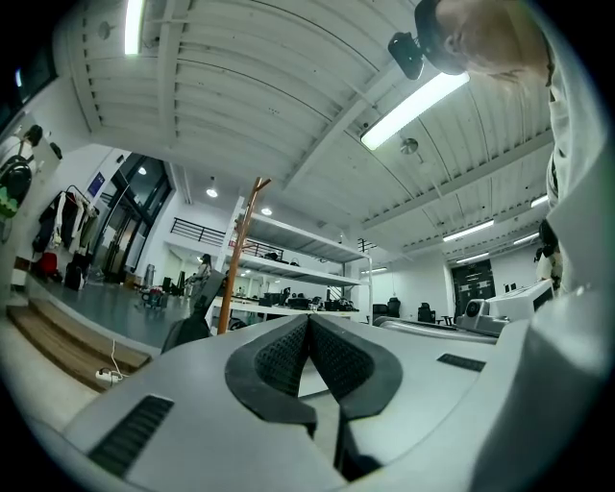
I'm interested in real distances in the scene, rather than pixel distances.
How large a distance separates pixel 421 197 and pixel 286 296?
11.520ft

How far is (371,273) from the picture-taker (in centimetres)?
209.4

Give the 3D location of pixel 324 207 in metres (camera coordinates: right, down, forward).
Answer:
(0.334, -0.742, 2.796)

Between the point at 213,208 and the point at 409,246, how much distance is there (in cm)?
850.7

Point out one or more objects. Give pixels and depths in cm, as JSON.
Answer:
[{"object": "coat rack", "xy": [236, 255], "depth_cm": 57.9}]

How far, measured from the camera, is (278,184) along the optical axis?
7.366 feet

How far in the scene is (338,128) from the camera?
1.235 meters

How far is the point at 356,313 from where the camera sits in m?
1.826

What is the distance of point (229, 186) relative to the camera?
502.8 cm

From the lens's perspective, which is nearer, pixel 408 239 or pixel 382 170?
pixel 382 170

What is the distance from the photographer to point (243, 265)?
5.326 ft

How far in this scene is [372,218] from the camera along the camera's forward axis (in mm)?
3039

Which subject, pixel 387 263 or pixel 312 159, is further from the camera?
pixel 387 263

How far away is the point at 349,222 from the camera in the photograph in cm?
307.9

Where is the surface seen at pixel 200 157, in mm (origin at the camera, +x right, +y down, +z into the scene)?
(-1547, -1269, 1630)

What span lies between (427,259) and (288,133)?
5.581 meters

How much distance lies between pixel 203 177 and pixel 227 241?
17.600ft

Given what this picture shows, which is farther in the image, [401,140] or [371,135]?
[401,140]
